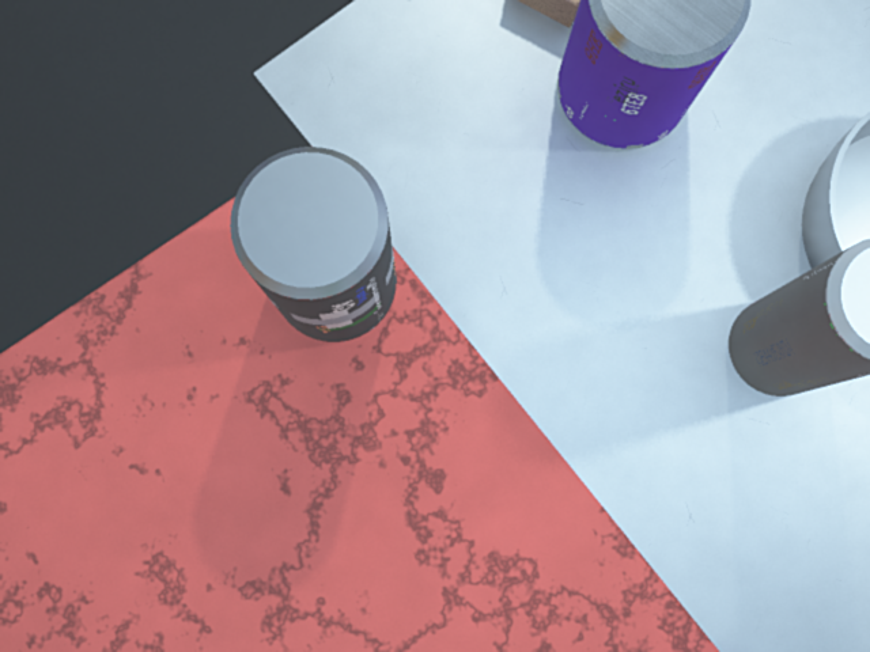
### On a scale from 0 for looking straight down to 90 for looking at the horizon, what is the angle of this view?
10 deg

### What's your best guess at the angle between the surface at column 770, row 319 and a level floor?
90 deg

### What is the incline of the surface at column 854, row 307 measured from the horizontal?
0 deg

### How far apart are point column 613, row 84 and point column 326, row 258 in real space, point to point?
170 mm

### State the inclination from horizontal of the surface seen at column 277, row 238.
0 deg

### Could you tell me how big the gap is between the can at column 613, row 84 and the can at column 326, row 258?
124 mm

